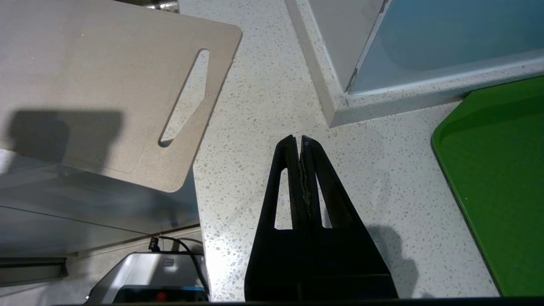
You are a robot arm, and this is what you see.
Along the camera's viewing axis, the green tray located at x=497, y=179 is 0.30 metres out.
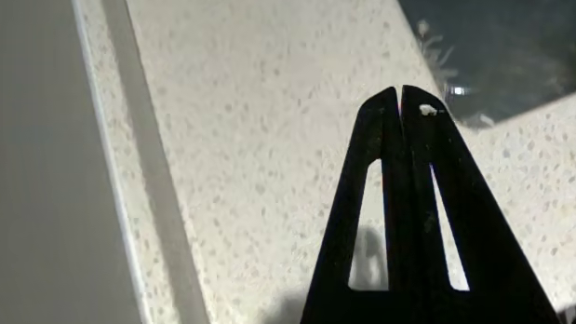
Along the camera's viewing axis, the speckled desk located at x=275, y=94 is 0.35 metres out.
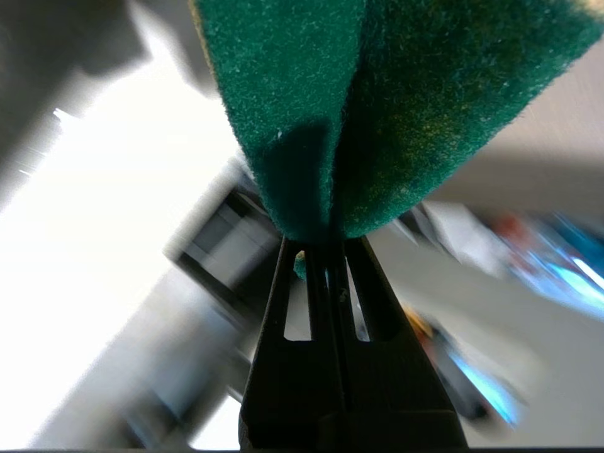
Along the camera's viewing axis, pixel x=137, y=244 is 0.25 metres out.
